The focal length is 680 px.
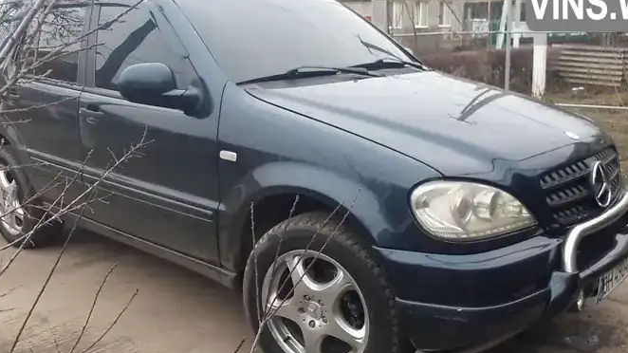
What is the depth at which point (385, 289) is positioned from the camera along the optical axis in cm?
258

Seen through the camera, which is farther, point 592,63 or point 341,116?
point 592,63

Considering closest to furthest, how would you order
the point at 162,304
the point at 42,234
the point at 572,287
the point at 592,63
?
the point at 572,287 → the point at 162,304 → the point at 42,234 → the point at 592,63

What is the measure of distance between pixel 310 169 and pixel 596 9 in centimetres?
408

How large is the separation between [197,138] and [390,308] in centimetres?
126

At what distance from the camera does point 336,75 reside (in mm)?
3507

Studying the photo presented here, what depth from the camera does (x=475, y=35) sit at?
9.38m

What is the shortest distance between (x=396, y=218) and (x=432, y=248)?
17cm

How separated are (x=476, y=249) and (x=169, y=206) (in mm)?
1619

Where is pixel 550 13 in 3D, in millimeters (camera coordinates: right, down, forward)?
(2068, -1421, 5917)

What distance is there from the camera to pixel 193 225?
3326mm

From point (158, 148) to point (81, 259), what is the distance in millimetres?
1663

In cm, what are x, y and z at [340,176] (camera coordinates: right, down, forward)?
(10, 0, 269)

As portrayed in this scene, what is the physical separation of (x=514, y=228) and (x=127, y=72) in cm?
188

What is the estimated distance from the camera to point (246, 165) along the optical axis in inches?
119

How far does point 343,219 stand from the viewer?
2.59 meters

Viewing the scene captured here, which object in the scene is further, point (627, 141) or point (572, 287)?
point (627, 141)

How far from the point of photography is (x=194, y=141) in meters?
3.23

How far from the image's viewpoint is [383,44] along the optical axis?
4164mm

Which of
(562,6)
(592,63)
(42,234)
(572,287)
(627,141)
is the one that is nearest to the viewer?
(572,287)

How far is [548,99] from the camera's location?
9.91m

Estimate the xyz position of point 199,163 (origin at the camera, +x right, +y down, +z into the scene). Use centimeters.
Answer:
(-54, -6, 323)
